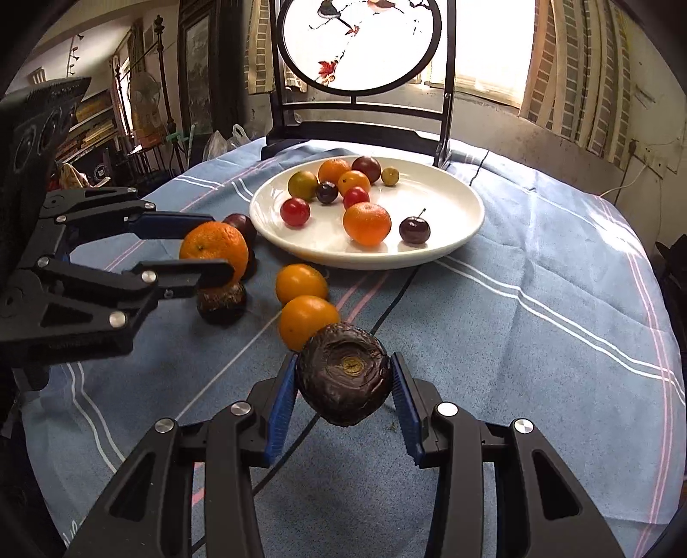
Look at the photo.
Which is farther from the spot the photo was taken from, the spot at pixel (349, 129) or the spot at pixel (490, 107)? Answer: spot at pixel (490, 107)
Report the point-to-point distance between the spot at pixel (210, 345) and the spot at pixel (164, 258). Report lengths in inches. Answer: 5.9
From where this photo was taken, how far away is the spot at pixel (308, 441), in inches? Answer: 5.2
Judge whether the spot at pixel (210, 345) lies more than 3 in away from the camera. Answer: yes
